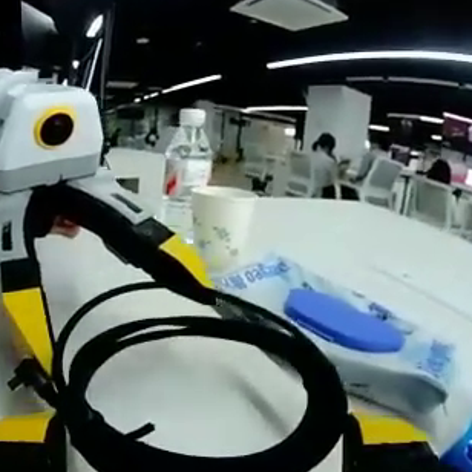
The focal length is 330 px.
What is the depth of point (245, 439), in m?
0.153
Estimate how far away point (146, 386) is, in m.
0.184
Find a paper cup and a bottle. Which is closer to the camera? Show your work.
Paper cup: at (221, 207), depth ≈ 33.1 cm
Bottle: at (187, 154), depth ≈ 38.2 cm
Comparison: 33.1 < 38.2
Answer: paper cup
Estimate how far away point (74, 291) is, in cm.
28.6
